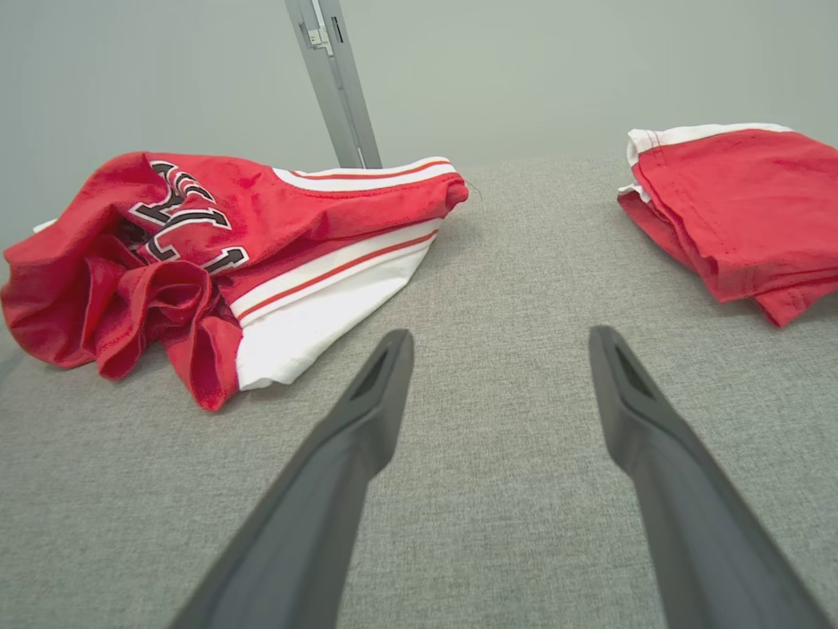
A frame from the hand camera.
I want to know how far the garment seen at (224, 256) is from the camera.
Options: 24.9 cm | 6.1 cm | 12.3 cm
24.9 cm
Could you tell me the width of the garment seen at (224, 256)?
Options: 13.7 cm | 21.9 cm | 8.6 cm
21.9 cm
